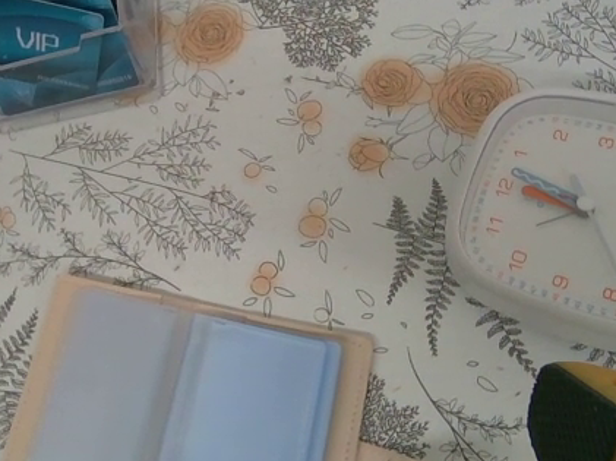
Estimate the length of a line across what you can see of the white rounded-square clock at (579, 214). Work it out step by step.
Real size ≈ 9.5 cm
Endpoints: (579, 91), (579, 341)
Apparent size = 341 - 91 = 250 px
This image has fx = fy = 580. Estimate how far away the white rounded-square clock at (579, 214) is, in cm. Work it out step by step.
Depth = focal length × real size / apparent size = 580 × 9.5 / 250 = 22.0 cm
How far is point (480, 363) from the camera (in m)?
0.238
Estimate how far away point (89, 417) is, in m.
0.268
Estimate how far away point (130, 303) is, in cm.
28.1
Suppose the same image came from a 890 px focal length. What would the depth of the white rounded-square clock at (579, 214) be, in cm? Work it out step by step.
Depth = focal length × real size / apparent size = 890 × 9.5 / 250 = 33.8 cm
